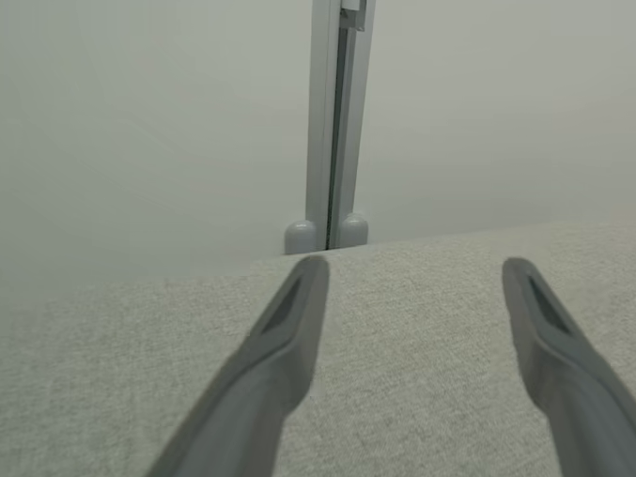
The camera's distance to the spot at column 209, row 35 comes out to 18 inches.
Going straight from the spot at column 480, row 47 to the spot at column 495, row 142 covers 5 inches.
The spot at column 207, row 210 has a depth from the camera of 22 inches.
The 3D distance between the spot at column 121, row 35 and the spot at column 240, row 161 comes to 6 inches.
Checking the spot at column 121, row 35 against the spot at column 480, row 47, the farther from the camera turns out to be the spot at column 480, row 47.
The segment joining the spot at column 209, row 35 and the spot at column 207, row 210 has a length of 7 inches.
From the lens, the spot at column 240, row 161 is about 21 inches away.
